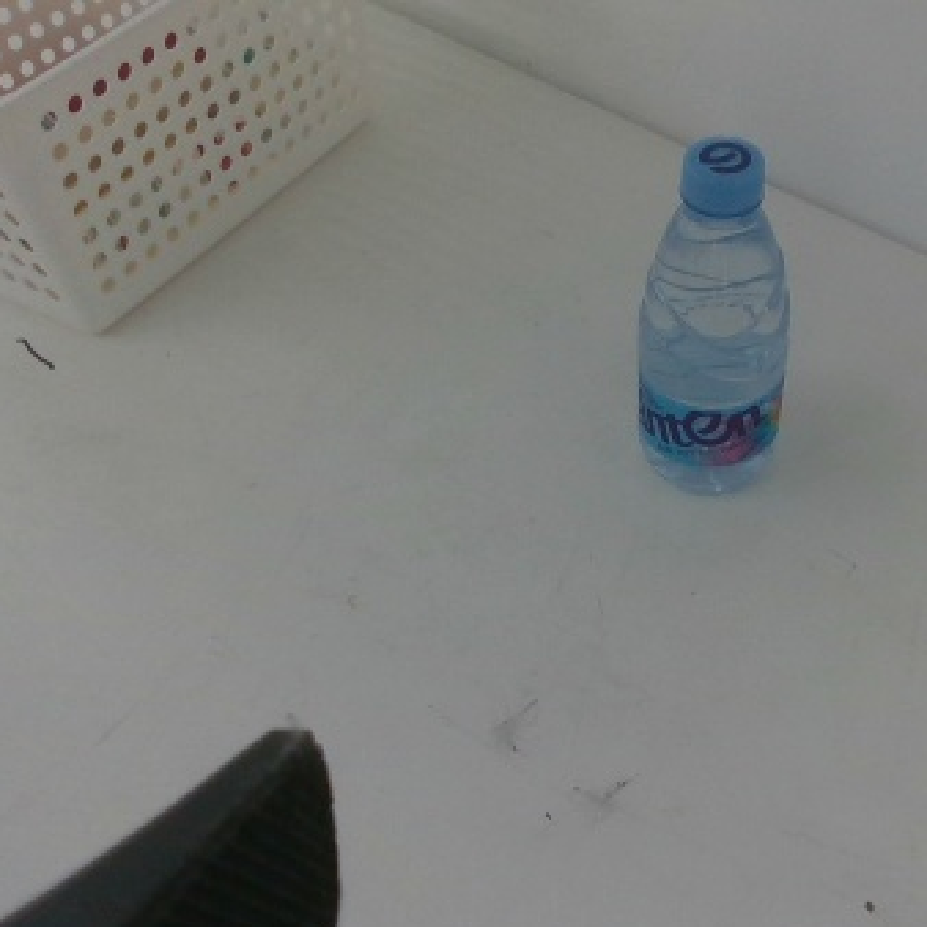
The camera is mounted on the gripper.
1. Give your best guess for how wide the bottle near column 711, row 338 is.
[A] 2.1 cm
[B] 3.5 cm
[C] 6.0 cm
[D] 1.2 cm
C
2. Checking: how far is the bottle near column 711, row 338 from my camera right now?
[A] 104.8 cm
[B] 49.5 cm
B
